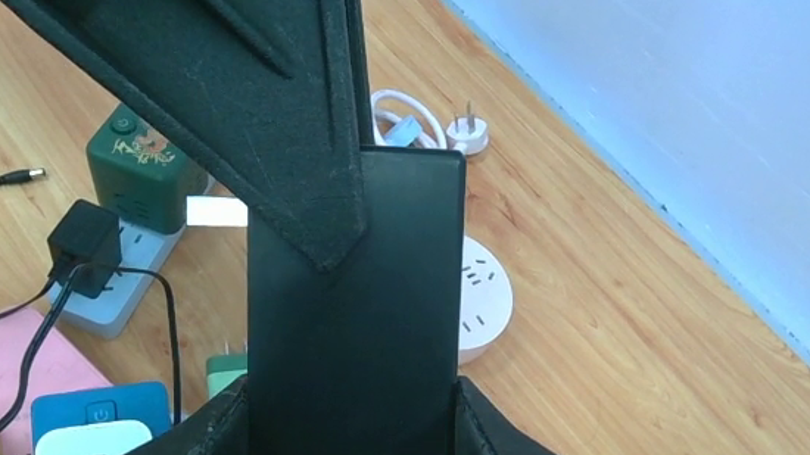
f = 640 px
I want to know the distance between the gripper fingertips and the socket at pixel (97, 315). 28.7 cm
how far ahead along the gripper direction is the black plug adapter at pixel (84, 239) 17.4 cm
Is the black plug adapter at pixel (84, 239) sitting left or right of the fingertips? left
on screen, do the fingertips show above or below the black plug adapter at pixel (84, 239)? below
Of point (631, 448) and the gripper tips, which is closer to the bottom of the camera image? point (631, 448)
